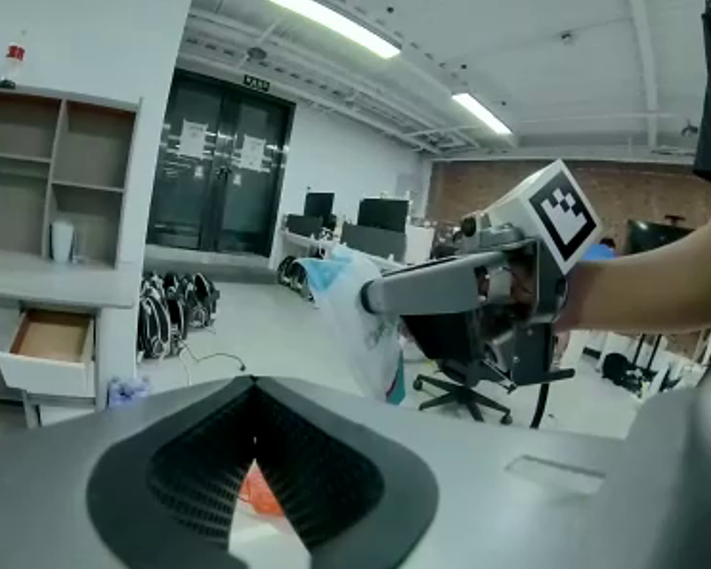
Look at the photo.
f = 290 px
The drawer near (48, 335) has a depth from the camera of 47.1 cm.
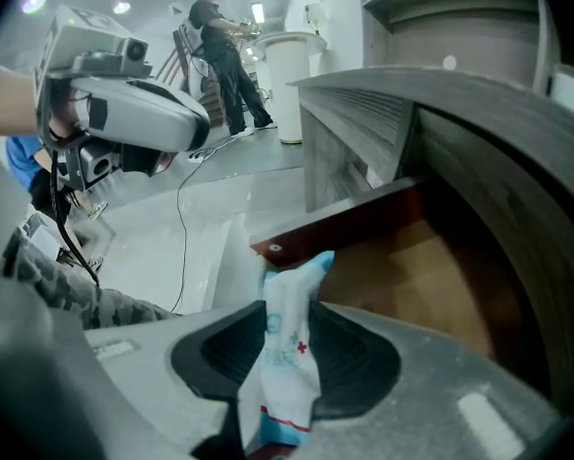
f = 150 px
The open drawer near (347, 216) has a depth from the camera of 12.3 cm.
